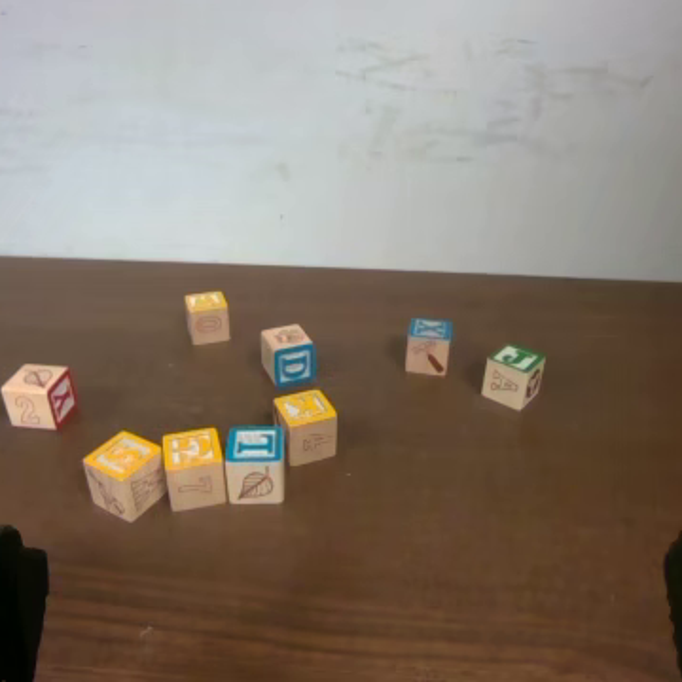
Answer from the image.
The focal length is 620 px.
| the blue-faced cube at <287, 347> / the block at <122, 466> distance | 0.150 meters |
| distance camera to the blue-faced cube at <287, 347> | 0.435 meters |
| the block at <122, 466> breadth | 0.047 meters |
